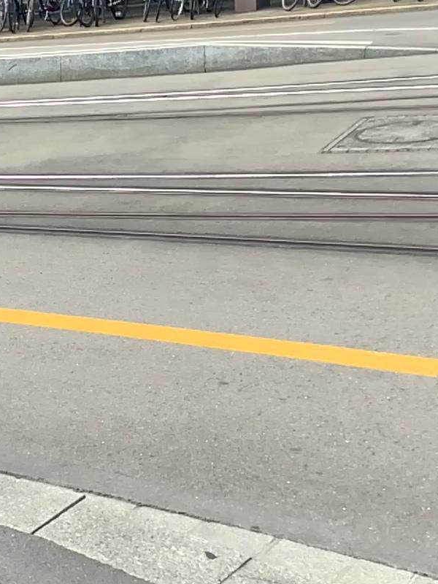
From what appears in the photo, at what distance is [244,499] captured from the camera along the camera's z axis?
3181mm

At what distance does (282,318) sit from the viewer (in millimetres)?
4703

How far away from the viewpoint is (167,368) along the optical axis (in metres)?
4.20

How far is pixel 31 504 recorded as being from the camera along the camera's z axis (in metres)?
3.10

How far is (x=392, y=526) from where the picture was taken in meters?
3.01
